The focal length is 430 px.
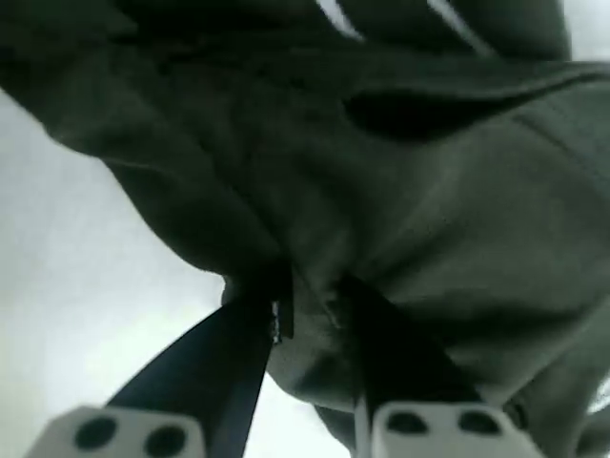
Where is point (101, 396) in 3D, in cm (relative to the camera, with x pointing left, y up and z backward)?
(6.5, -5.7, -14.4)

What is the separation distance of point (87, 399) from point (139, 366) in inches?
0.87

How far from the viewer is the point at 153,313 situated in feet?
0.439

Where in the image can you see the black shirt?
[429, 219]

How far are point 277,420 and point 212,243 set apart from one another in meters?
0.070

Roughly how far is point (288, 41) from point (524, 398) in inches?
5.70

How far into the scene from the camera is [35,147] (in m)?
0.113

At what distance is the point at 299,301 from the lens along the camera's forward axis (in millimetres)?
134

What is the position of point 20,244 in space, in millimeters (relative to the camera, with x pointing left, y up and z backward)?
(79, -6, -124)

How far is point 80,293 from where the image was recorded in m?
0.130

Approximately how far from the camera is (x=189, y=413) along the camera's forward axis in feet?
0.262

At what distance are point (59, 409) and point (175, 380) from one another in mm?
84

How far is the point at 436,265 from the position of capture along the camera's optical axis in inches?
5.37

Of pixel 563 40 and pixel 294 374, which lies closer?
pixel 563 40

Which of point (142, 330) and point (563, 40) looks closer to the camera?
point (563, 40)

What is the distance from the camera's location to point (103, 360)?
0.455ft

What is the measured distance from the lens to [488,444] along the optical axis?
0.070 meters
